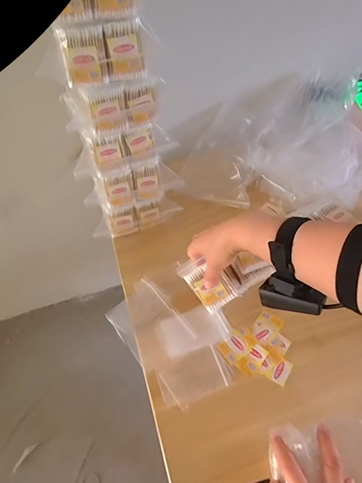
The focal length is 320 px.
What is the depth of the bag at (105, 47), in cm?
44.4
